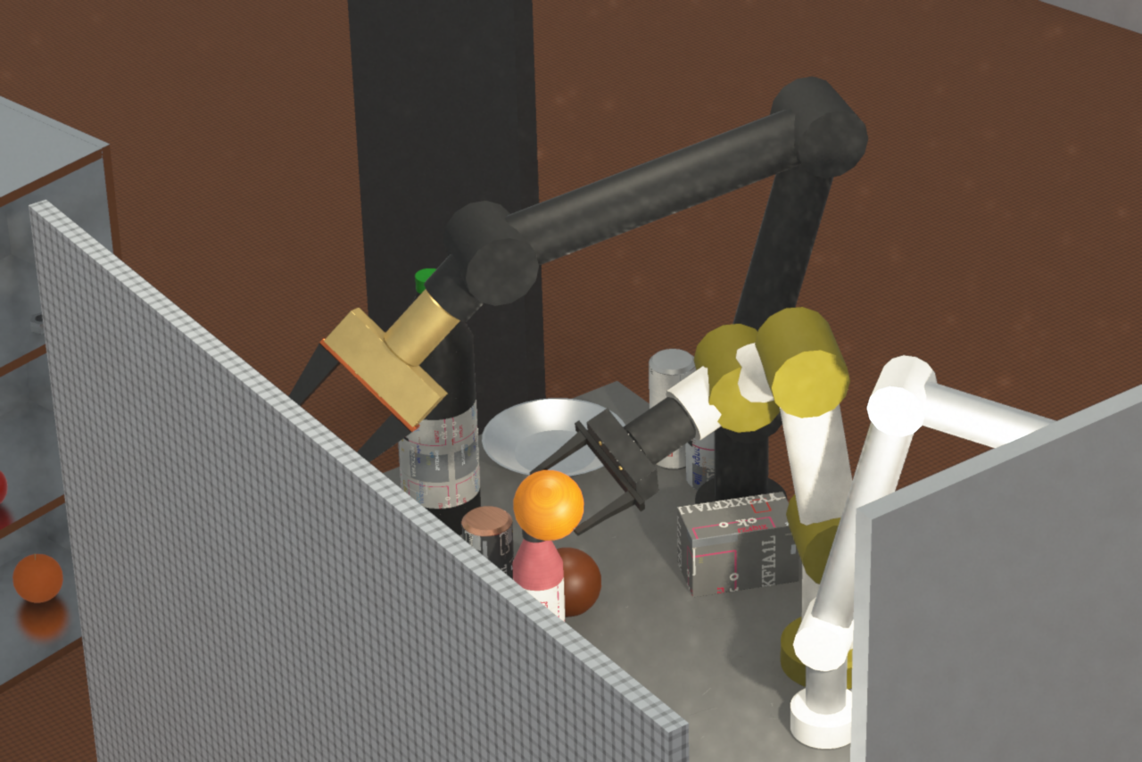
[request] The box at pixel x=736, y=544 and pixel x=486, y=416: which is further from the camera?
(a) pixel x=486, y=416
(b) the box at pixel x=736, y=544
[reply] (a) pixel x=486, y=416
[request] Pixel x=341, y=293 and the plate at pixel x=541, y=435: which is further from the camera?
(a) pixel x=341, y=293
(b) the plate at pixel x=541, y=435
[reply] (a) pixel x=341, y=293
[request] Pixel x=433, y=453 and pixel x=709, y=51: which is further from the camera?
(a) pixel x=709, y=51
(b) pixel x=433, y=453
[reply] (a) pixel x=709, y=51
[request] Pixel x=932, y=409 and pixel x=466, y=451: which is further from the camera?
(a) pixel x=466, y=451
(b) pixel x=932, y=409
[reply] (a) pixel x=466, y=451
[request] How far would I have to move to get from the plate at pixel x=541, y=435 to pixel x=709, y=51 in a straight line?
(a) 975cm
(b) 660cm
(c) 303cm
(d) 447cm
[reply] (c) 303cm
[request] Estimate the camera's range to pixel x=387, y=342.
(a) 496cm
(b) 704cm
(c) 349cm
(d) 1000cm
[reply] (c) 349cm
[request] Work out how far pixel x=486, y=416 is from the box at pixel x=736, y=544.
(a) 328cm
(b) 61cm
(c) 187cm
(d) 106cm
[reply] (c) 187cm
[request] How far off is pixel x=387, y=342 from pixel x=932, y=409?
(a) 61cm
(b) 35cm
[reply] (a) 61cm
